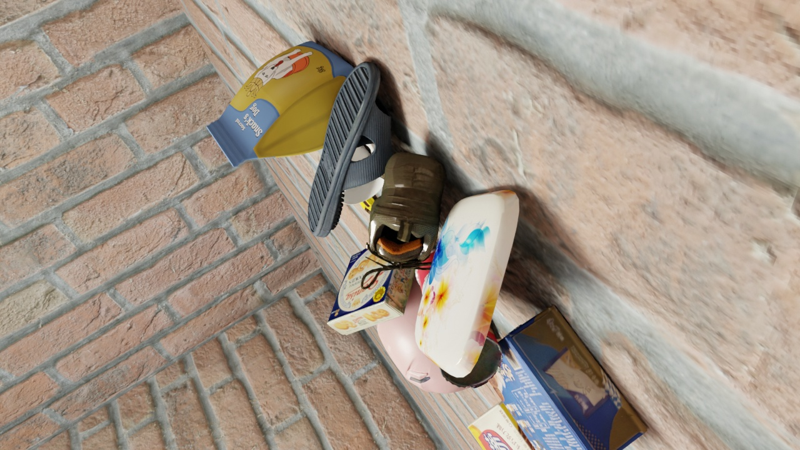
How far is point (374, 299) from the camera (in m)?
0.897
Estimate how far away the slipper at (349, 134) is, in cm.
76.6
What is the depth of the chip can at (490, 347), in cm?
70.8
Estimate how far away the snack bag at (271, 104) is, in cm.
82.1
